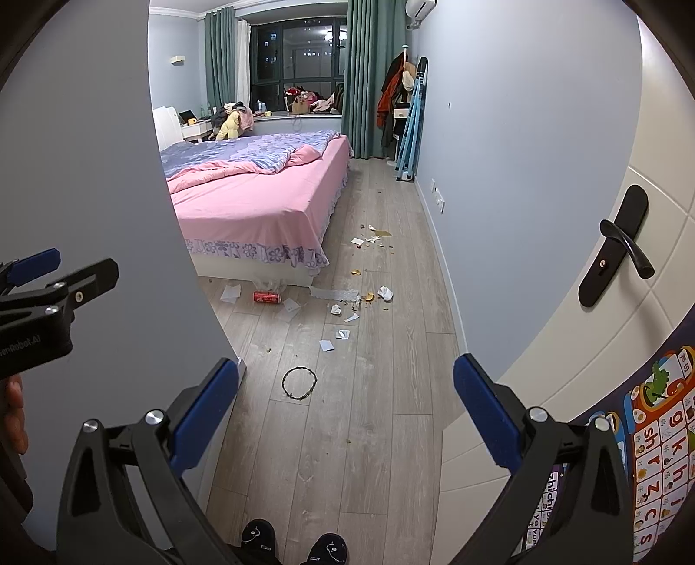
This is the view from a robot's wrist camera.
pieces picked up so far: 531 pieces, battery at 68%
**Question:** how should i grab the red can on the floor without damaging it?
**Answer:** grip gently around its middle

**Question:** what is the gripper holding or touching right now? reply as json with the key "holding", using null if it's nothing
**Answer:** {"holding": null}

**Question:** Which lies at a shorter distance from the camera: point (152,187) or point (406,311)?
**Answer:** Point (152,187)

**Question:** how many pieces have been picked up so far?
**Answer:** 531 pieces

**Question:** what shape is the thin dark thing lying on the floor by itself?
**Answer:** a round ring

